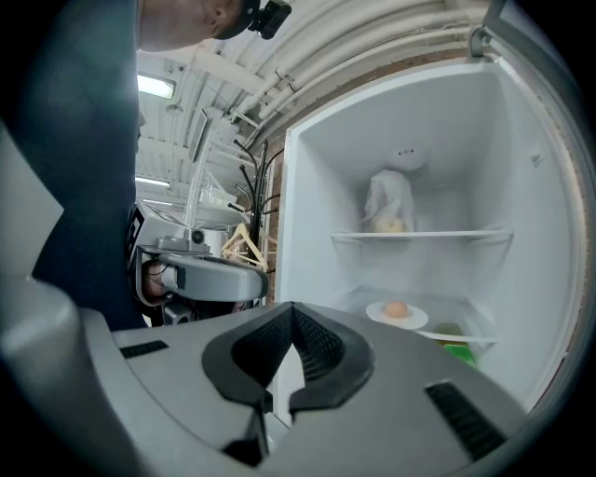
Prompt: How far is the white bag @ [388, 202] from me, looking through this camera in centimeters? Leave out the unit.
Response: 36.3

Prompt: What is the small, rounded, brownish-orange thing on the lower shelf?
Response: It looks like an egg.

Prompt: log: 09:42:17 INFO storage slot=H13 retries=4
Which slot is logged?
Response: Slot H13

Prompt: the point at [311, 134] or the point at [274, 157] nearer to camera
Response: point at [311, 134]

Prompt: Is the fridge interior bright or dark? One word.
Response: Bright

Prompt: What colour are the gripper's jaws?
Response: Black

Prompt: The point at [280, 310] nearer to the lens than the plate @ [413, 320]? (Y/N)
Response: Y

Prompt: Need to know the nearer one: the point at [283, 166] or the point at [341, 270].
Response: point at [283, 166]

